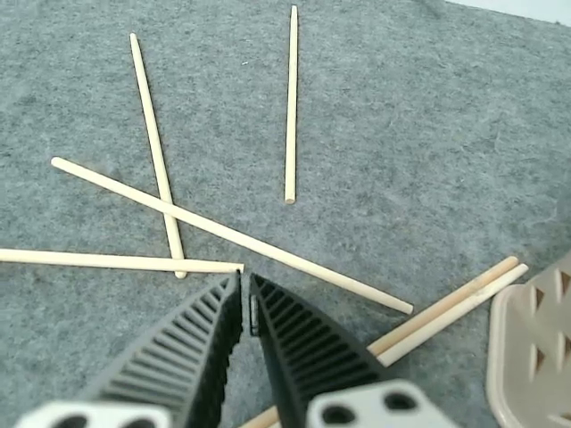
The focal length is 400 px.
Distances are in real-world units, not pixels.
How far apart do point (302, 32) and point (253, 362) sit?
9.54 inches

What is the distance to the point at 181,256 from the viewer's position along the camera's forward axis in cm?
19.3

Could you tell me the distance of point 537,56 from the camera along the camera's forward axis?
1.030ft

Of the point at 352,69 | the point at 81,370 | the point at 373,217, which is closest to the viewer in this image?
the point at 81,370

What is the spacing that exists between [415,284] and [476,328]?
0.03m

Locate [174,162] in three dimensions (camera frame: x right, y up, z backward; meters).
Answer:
(-0.062, 0.029, -0.226)

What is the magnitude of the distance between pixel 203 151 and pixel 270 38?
118 millimetres

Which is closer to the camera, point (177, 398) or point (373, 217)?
point (177, 398)

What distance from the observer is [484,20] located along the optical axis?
1.095 feet

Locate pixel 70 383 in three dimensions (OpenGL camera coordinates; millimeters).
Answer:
(-86, -68, -162)

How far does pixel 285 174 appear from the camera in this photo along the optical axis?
229 millimetres

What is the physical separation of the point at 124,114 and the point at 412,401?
0.23 m

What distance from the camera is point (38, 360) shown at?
16.6 centimetres

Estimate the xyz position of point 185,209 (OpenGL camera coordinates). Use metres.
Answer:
(-0.052, 0.003, -0.210)

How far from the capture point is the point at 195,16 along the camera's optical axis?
11.86 inches

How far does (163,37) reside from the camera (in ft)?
0.93

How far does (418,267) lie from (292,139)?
0.341 feet

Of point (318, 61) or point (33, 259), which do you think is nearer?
point (33, 259)

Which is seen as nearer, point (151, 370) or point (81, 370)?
point (151, 370)

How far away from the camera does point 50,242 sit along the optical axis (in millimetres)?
194

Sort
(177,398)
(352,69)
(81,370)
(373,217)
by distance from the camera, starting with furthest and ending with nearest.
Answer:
(352,69)
(373,217)
(81,370)
(177,398)

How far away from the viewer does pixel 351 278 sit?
198 millimetres

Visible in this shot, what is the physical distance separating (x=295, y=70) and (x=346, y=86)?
0.120 ft
